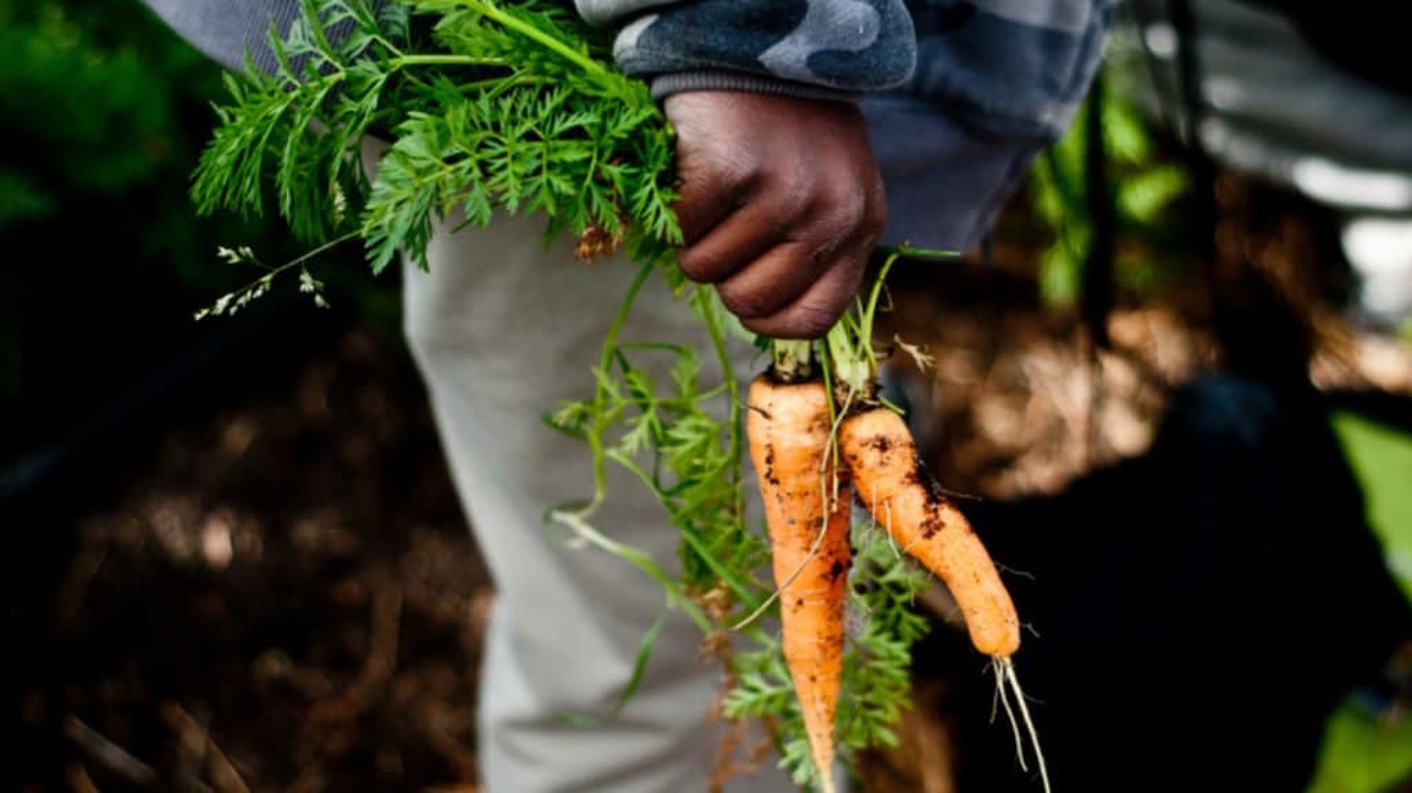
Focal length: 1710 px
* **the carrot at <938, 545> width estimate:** 28 millimetres
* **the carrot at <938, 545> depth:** 734 millimetres
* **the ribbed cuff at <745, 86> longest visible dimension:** 76 millimetres
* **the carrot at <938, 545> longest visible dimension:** 181 millimetres
